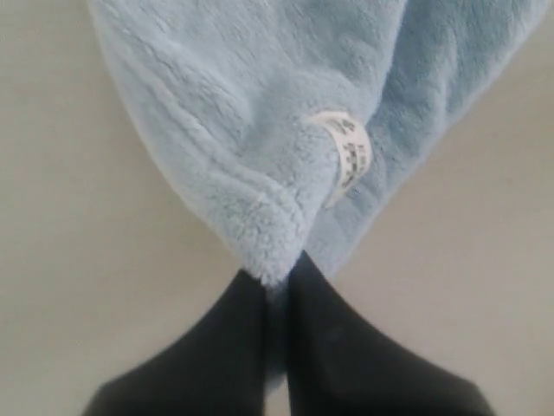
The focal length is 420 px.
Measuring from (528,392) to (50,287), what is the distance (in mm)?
289

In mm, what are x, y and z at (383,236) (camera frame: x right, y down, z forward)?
(59, 26, 232)

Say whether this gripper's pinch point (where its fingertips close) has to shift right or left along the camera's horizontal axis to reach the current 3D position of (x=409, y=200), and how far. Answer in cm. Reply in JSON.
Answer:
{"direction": "right", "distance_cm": 7.1}

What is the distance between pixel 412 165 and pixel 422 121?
0.079 feet

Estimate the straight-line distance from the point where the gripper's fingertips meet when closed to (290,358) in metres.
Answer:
0.02

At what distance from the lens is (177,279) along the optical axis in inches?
8.43

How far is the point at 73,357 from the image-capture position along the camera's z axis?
0.691 ft

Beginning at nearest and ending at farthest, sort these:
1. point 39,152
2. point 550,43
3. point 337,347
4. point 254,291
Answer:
1. point 337,347
2. point 254,291
3. point 39,152
4. point 550,43

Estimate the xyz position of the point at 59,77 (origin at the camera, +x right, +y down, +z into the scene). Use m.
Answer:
(-0.093, -0.048, 0.186)

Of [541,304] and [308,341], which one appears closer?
[308,341]

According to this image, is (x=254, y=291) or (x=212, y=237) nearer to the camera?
(x=254, y=291)

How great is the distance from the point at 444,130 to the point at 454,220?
52mm

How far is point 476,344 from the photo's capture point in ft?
0.85

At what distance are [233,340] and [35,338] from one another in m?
0.18

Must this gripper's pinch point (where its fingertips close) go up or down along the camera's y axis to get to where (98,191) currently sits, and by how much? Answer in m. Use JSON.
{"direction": "up", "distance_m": 0.030}

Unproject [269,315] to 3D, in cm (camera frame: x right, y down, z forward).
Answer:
(-0.1, 2.9, 10.0)

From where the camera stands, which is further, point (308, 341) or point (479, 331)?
point (479, 331)

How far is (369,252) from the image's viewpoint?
0.23 metres

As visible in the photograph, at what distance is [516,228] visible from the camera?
250mm

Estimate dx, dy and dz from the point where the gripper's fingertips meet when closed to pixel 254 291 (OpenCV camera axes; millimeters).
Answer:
(-6, -10, -29)

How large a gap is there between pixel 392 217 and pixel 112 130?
148 mm

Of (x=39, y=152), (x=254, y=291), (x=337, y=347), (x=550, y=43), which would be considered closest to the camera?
(x=337, y=347)

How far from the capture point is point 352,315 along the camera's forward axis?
0.08 m

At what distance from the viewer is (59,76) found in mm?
186

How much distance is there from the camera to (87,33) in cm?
18.5

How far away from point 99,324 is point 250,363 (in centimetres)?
17.3

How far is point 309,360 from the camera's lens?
0.220ft
